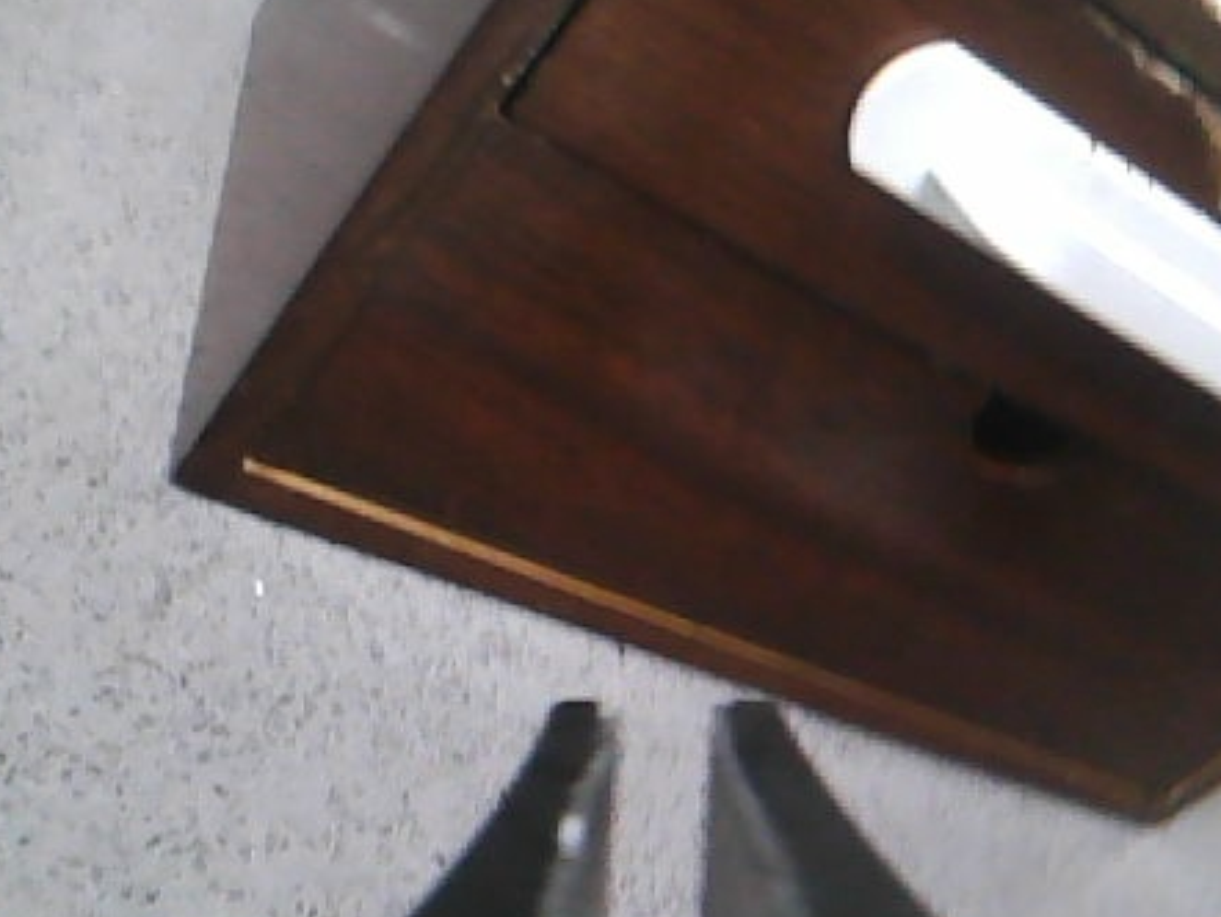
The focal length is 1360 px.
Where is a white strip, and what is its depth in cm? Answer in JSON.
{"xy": [1169, 277], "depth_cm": 29.2}
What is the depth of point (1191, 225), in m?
0.292
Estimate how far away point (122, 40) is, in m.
0.429
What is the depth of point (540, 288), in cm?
29.4
